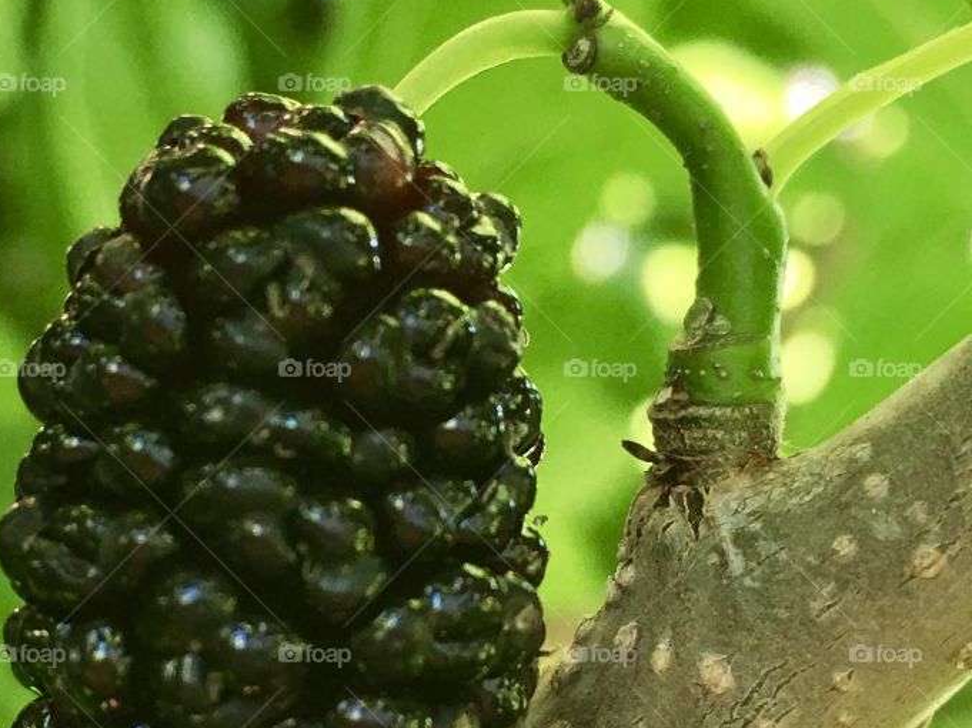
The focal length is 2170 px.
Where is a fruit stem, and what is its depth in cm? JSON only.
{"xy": [718, 197], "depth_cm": 6.6}
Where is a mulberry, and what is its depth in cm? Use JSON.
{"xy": [284, 550], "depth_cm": 6.3}
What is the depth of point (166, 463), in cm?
6.3
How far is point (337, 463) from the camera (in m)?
0.064
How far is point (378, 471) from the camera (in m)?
0.064
